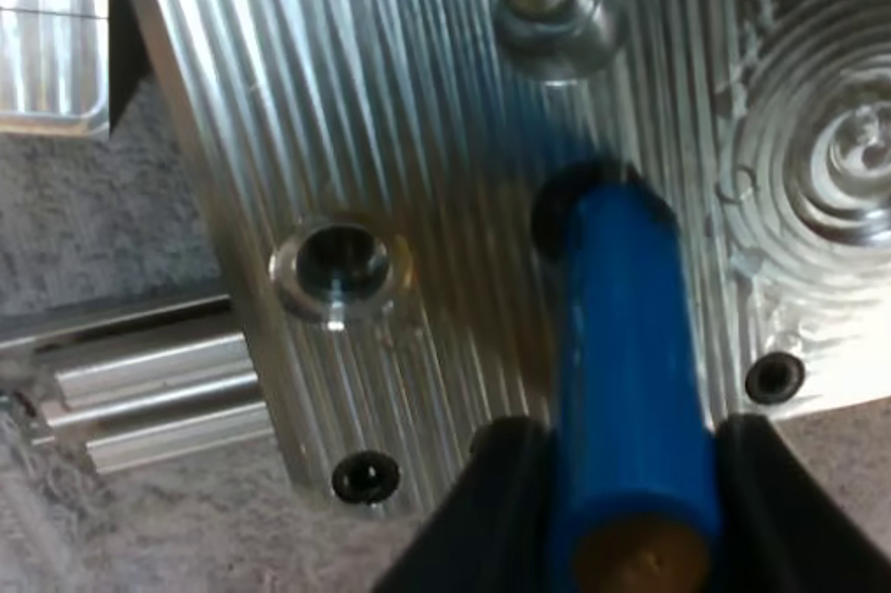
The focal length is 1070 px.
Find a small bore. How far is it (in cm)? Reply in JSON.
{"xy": [369, 478], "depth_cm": 16.7}
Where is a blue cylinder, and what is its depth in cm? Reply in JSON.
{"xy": [634, 435], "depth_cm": 10.6}
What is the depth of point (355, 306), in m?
0.15
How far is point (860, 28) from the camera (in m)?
0.15
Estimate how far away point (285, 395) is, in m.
0.16
